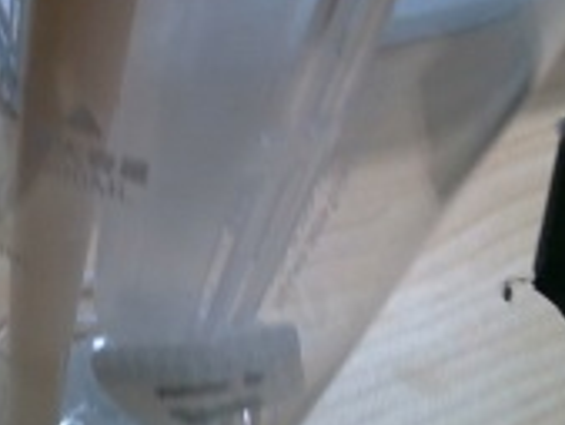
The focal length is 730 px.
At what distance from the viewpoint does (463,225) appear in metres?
0.237

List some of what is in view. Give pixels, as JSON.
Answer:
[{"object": "cup", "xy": [185, 239]}]

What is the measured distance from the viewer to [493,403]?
20.0 cm

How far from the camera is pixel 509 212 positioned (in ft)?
0.804

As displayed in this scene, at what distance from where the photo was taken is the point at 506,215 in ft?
0.801

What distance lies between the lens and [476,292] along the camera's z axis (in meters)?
0.220

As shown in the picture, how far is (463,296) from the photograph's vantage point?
0.219 meters

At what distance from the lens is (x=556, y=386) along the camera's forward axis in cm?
20.8
